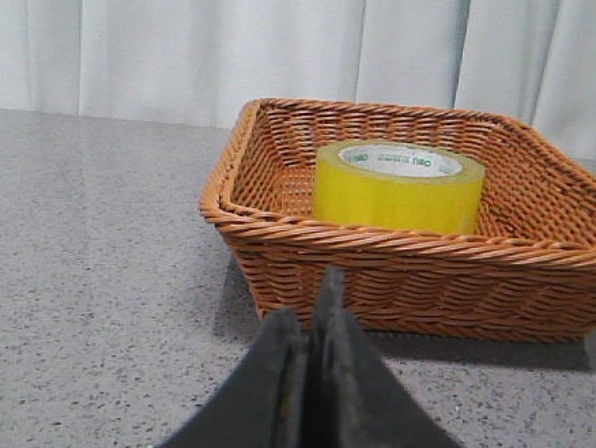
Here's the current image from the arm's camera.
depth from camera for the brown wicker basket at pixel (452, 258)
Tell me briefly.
Close to 29.3 cm.
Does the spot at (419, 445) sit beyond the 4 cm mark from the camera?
yes
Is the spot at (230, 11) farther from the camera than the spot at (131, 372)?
yes
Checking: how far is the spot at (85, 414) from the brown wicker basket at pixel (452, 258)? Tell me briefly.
Somewhere around 16.6 cm.
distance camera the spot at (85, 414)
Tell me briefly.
The depth is 27.2 cm.
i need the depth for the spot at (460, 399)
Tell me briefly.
Roughly 29.9 cm from the viewpoint.
